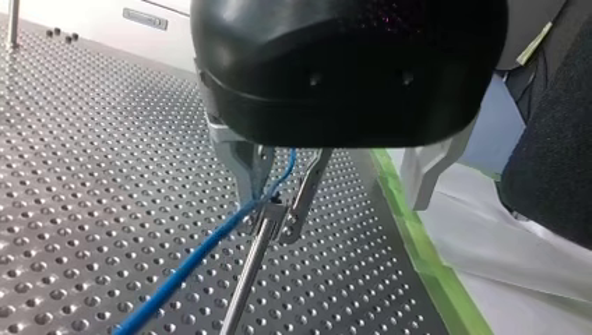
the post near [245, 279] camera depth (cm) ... 21.5
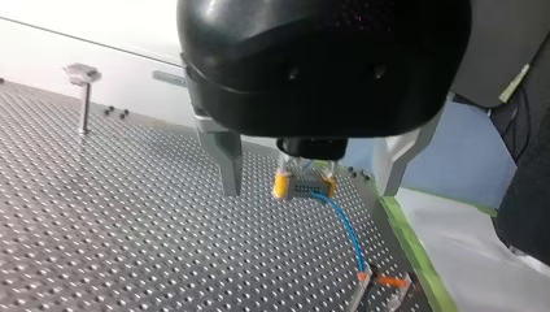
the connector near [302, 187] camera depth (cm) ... 40.7
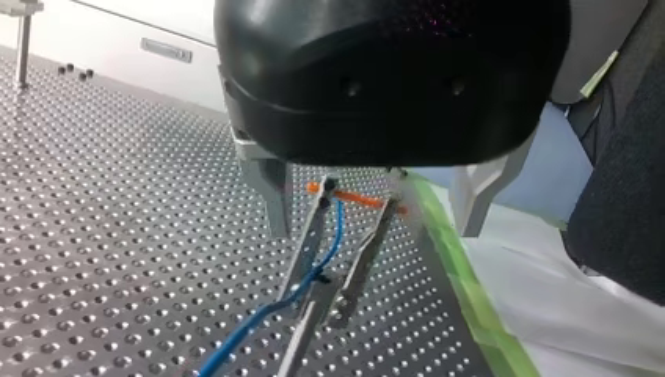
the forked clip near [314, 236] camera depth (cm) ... 18.4
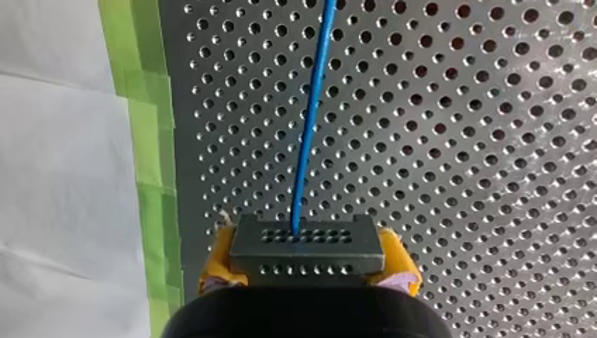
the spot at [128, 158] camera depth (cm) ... 39.2
